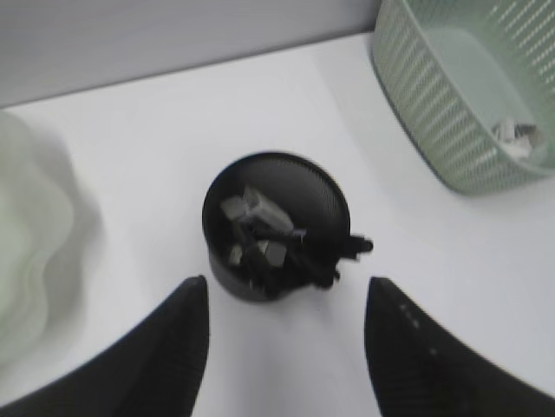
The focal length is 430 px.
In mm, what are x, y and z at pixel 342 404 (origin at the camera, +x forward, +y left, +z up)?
(298, -45, -146)

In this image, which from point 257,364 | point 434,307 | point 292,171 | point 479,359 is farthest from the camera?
point 434,307

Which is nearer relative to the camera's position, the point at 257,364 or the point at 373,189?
the point at 257,364

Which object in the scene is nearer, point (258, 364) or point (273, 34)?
point (258, 364)

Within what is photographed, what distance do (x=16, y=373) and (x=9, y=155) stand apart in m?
0.144

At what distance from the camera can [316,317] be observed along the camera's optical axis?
315mm

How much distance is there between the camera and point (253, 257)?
23.4 centimetres

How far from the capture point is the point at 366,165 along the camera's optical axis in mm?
366

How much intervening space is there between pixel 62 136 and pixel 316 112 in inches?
8.25

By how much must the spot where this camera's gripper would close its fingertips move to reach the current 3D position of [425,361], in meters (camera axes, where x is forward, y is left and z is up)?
(-0.042, -0.024, 0.005)

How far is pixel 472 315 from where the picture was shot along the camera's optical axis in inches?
13.10

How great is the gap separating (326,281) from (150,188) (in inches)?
6.72

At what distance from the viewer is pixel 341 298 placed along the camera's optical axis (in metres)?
0.323

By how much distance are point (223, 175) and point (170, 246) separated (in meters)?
0.105

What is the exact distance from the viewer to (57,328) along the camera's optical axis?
0.949 feet

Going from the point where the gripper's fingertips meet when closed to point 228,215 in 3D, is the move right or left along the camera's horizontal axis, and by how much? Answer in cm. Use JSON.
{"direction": "left", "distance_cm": 3.1}

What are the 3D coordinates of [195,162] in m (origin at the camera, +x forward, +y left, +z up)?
(0.344, 0.066, 0.026)

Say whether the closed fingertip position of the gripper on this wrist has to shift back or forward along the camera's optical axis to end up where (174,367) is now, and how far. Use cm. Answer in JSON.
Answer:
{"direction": "back", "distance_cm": 3.2}

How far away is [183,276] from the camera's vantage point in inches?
12.29

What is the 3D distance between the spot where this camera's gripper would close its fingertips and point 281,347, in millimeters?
200

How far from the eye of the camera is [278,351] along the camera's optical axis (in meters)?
0.304

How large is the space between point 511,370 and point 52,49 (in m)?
0.407

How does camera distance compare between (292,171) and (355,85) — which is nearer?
(292,171)

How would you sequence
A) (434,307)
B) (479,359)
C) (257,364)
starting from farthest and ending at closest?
(434,307) → (257,364) → (479,359)

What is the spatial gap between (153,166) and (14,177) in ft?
0.305

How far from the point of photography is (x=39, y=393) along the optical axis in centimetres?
6.6

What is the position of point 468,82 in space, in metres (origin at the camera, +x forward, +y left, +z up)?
(0.415, -0.184, 0.107)
